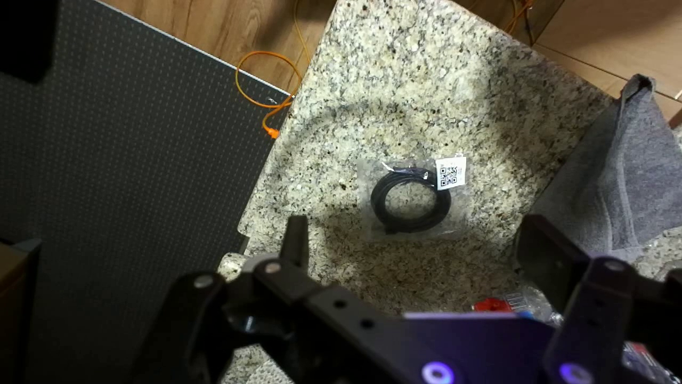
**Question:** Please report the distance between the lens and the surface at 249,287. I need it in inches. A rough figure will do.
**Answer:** Around 4 inches.

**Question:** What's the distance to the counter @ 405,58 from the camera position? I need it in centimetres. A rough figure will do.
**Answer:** Around 56 centimetres.

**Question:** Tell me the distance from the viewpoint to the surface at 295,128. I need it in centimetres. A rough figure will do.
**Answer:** Around 63 centimetres.

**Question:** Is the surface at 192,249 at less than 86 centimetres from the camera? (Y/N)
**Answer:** N.

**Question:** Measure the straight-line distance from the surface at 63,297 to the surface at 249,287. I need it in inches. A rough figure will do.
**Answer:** Around 96 inches.

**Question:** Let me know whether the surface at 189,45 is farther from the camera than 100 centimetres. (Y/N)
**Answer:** Y.

